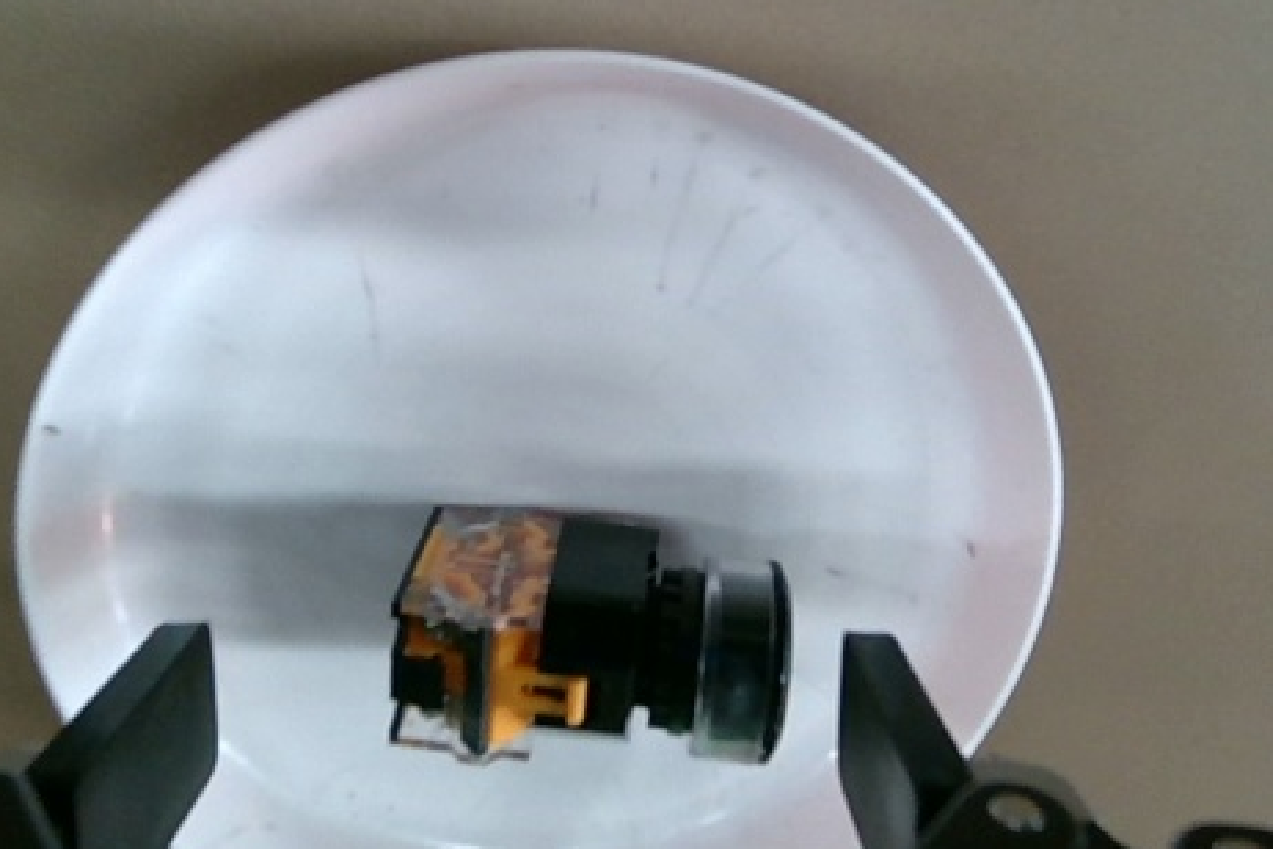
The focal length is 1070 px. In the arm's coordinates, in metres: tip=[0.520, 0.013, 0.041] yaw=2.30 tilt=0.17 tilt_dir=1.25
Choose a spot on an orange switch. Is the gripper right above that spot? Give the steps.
Orange switch: pixel (580, 635)
Where the gripper would land: (534, 609)
Error right in the picture ≈ 0.007 m
Error up in the picture ≈ -0.004 m
Picture right, in the arm's axes = (cos(yaw), sin(yaw)) = (cos(2.30), sin(2.30)) = (-0.666, 0.746)
Picture up, in the arm's axes = (-sin(yaw), cos(yaw)) = (-0.746, -0.666)
Move = error right × picture right + error up × picture up = 0.007 × (-0.666, 0.746) + (-0.004) × (-0.746, -0.666) = (-0.002, 0.008) m
New position = tip + move = (0.520, 0.013) + (-0.002, 0.008) = (0.518, 0.021) m
Distance to move = √((-0.002)² + 0.008²) = 0.008 m
Lined up (within 0.02 m)? 0.008 < 0.02, so yes
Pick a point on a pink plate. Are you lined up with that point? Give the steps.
Pink plate: pixel (546, 238)
Where the gripper would land: (534, 609)
Error right in the picture ≈ 0.005 m
Error up in the picture ≈ 0.056 m
Picture right, in the arm's axes = (cos(yaw), sin(yaw)) = (cos(2.30), sin(2.30)) = (-0.666, 0.746)
Picture up, in the arm's axes = (-sin(yaw), cos(yaw)) = (-0.746, -0.666)
Move = error right × picture right + error up × picture up = 0.005 × (-0.666, 0.746) + 0.056 × (-0.746, -0.666) = (-0.045, -0.034) m
New position = tip + move = (0.520, 0.013) + (-0.045, -0.034) = (0.475, -0.021) m
Distance to move = √((-0.045)² + (-0.034)²) = 0.056 m
Lined up (within 0.02 m)? 0.056 ≥ 0.02, so no
